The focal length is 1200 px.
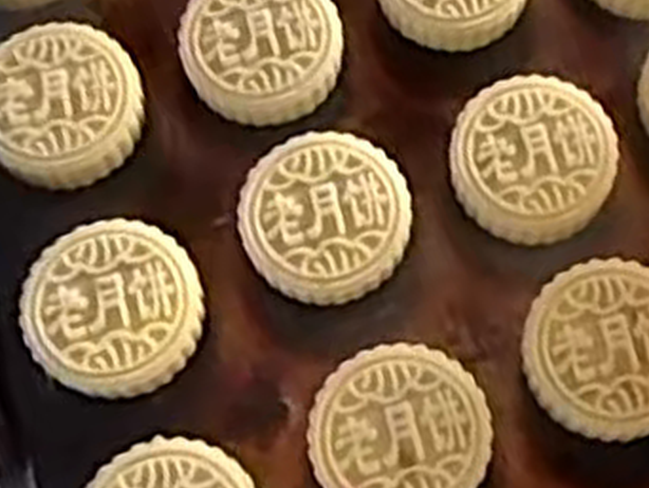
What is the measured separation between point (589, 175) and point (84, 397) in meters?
0.232

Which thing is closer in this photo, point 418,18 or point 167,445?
point 167,445

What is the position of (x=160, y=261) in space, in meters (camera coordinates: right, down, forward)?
(-0.068, 0.007, 0.511)

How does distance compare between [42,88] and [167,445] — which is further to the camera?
[42,88]

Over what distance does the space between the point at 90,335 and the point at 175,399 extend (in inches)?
1.82

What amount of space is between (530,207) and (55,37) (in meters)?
0.225

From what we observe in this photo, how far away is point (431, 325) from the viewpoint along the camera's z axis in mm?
518

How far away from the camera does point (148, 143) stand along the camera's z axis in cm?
55.2

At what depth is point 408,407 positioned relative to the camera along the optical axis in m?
0.485

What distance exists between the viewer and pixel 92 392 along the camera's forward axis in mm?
502

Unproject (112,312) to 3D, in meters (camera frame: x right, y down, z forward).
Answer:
(-0.086, 0.027, 0.505)

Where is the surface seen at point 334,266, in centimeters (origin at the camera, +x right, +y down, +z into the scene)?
(0.5, 0.9, 50.6)

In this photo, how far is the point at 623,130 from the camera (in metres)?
0.542

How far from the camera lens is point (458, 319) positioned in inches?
20.34

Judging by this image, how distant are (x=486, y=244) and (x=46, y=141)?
197 millimetres

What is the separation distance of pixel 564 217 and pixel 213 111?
0.166 m

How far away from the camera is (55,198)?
54.1cm

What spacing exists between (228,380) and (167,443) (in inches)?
1.69

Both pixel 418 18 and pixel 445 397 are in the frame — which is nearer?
pixel 445 397

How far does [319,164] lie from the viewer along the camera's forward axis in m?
0.517

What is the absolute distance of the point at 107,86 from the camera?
0.534 m
